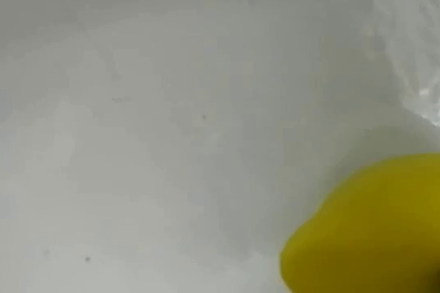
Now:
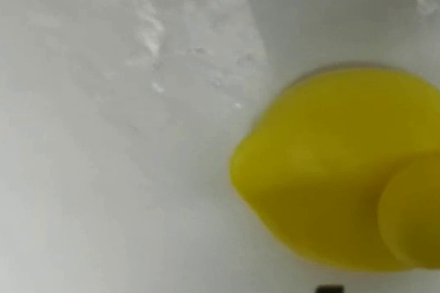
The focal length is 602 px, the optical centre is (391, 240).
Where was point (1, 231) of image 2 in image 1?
out of view
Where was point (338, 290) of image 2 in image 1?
on the gripper
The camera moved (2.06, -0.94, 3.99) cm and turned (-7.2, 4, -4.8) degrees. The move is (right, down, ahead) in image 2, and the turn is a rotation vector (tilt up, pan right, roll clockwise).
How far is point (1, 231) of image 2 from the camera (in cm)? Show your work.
In image 1: out of view, so can't triangulate
Estimated depth ≈ 19.2 cm
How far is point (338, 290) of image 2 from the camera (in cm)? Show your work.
In image 1: it moves with the camera, so can't triangulate
Estimated depth ≈ 15.1 cm
